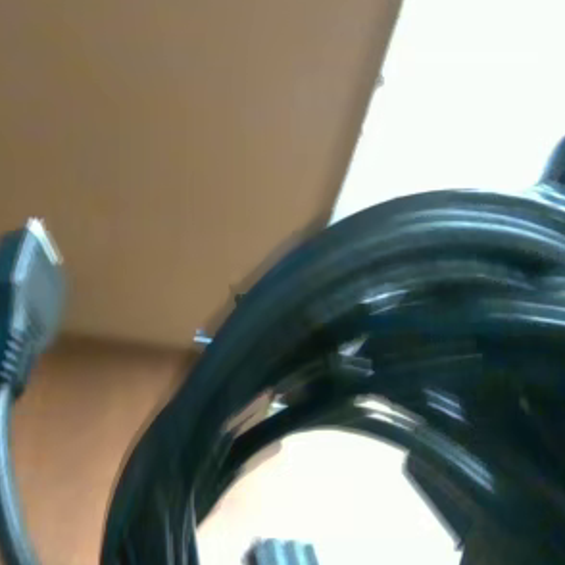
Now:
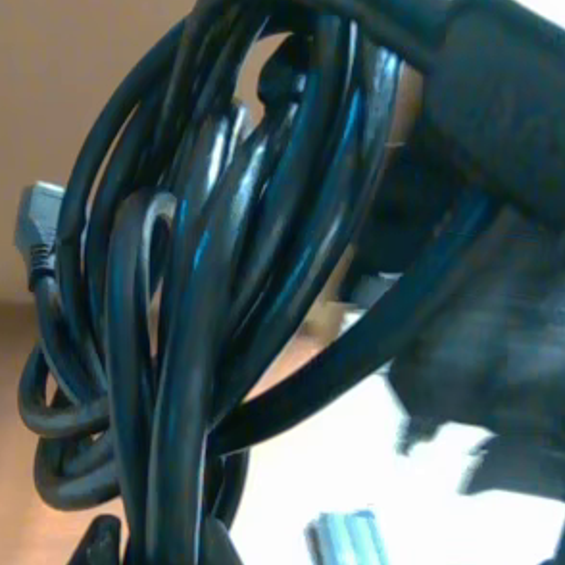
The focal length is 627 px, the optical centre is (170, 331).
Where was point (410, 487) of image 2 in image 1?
[342, 516]
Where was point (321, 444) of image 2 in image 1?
[260, 473]
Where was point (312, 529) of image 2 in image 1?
[251, 556]
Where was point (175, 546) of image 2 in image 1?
on the gripper
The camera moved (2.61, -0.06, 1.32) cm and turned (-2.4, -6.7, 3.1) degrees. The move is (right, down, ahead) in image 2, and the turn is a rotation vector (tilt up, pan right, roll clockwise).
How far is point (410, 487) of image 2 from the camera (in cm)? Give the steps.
Same point in image 1: (342, 516)
Lens distortion: small
With the camera's turn undone = (342, 516) rotated by (2.4, 6.7, -3.1) degrees = (431, 483)
Disparity in x = 431 − 410 = 21 px
Pixels from centre = 431 − 170 = 261 px
Depth = (focal length × move right − pixels from centre × move ahead) ÷ disparity = (627 × 2.61 − 261 × 1.32) ÷ 21 = (1636.47 − 344.52) ÷ 21 = 1291.95 ÷ 21 = 61.5 cm
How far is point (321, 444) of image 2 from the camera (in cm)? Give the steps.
Same point in image 1: (260, 473)
Lens distortion: small
With the camera's turn undone = (260, 473) rotated by (2.4, 6.7, -3.1) degrees = (342, 442)
Disparity in x = 342 − 321 = 21 px
Pixels from centre = 342 − 170 = 172 px
Depth = (focal length × move right − pixels from centre × move ahead) ÷ disparity = (627 × 2.61 − 172 × 1.32) ÷ 21 = (1636.47 − 227.04) ÷ 21 = 1409.43 ÷ 21 = 67.1 cm
